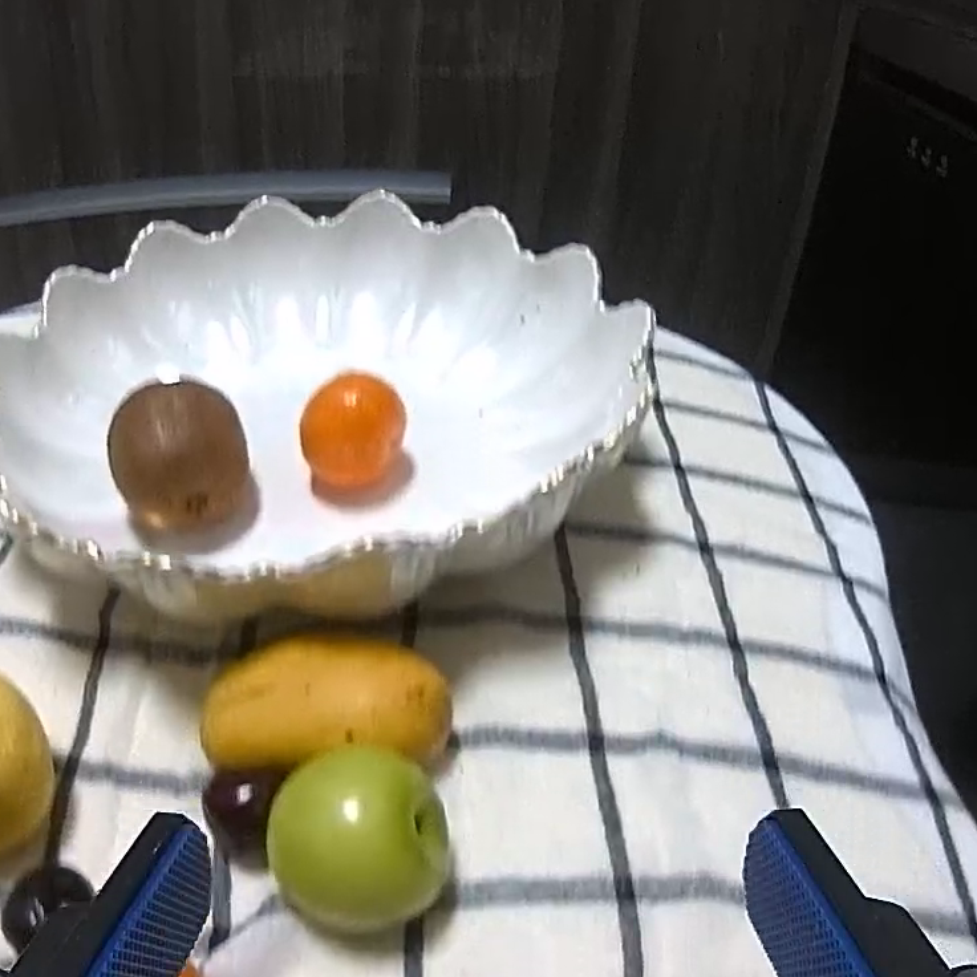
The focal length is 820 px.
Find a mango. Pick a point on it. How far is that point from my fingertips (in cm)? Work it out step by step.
Where the fingertips would meet: pixel (482, 826), depth ≈ 12.9 cm
Mango: pixel (328, 701), depth ≈ 23.0 cm
Forward = object depth - fingertip depth = 23.0 - 12.9 = 10.1 cm
Right of the fingertips ≈ -4.3 cm
Down from the fingertips ≈ -0.8 cm
Distance = sqrt(forward^2 + right^2 + down^2) = sqrt(10.1^2 + (-4.3)^2 + (-0.8)^2) = 11.0 cm
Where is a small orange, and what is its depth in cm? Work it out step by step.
Pixel: (352, 429)
Opposite edges: (337, 487), (366, 373)
Span in pixels = sqrt((366 - 337)^2 + (487 - 373)^2) = 118 px
Actual span ≈ 4.7 cm
Distance = focal length * actual span / span in pixels = 820 * 4.7 / 118 = 32.7 cm
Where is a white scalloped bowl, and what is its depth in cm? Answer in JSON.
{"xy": [531, 323], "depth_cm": 38.8}
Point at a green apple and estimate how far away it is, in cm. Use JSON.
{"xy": [359, 836], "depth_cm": 19.3}
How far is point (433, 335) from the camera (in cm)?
40.9
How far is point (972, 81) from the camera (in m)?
0.46
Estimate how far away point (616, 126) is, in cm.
75.9
